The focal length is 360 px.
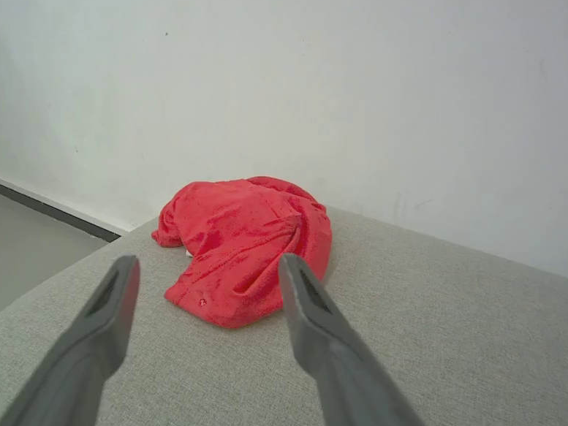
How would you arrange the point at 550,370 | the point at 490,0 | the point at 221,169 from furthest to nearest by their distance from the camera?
the point at 221,169, the point at 490,0, the point at 550,370

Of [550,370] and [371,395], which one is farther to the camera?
[550,370]

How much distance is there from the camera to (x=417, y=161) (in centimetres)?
64.7

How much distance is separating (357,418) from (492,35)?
2.037 feet

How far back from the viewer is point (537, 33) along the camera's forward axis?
0.526 meters

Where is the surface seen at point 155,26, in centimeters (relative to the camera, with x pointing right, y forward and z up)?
(-26.7, 71.6, 39.0)

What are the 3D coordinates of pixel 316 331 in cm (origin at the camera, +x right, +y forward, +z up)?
(0.6, 8.0, -2.6)

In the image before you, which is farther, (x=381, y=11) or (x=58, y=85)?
(x=58, y=85)

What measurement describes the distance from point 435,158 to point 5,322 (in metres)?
0.631

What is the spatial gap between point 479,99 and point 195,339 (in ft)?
1.768

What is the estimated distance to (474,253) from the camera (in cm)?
47.7

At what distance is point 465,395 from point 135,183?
0.857 meters

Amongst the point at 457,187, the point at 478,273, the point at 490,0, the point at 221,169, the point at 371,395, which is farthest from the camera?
the point at 221,169

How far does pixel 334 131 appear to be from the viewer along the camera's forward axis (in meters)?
0.677

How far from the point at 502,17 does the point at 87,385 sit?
648mm

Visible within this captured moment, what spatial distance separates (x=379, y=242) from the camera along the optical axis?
0.454m

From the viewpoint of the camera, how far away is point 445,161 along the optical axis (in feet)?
2.073

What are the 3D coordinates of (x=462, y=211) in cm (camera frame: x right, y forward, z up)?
(29.0, 65.2, 0.2)

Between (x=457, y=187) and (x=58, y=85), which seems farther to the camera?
(x=58, y=85)

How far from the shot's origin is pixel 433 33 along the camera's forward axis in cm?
56.8

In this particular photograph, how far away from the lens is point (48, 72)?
34.57 inches

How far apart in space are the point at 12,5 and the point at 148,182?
1.981 ft

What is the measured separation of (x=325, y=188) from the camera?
2.382ft
